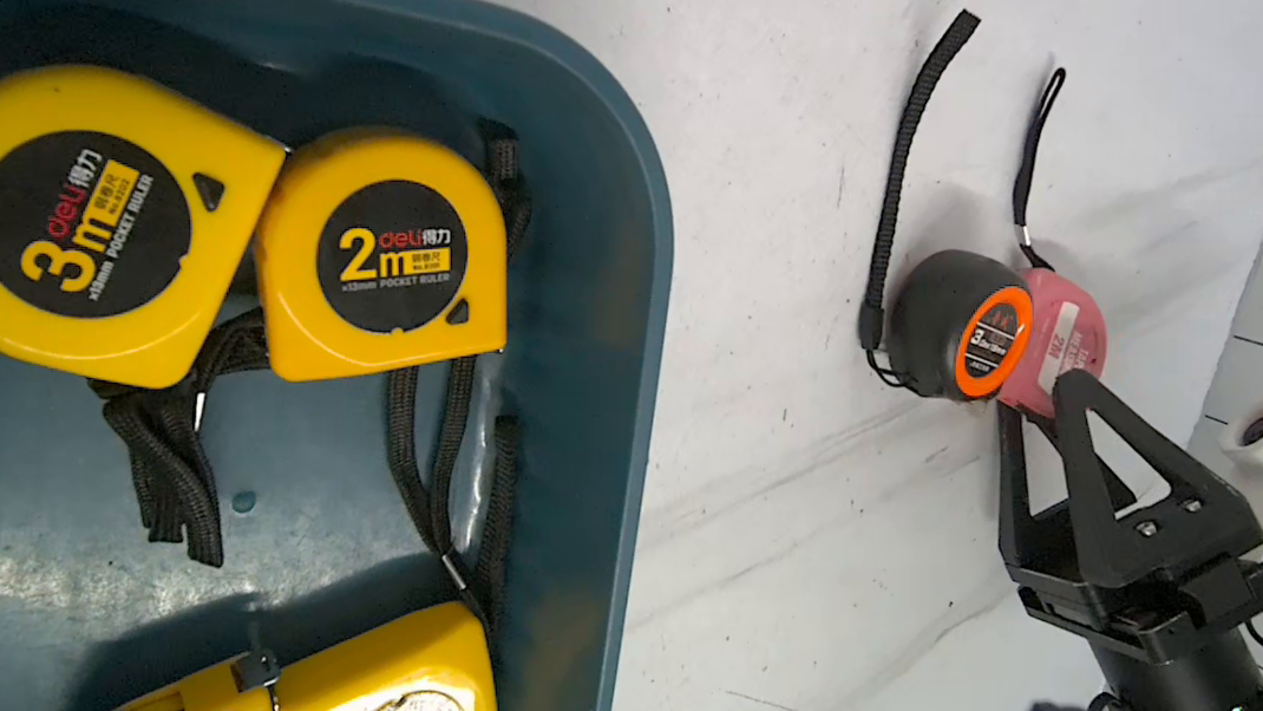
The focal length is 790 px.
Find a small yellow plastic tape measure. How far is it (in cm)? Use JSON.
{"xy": [87, 194], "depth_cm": 15.0}
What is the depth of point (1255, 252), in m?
0.541
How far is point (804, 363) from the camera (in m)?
0.317
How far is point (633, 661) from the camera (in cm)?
30.9
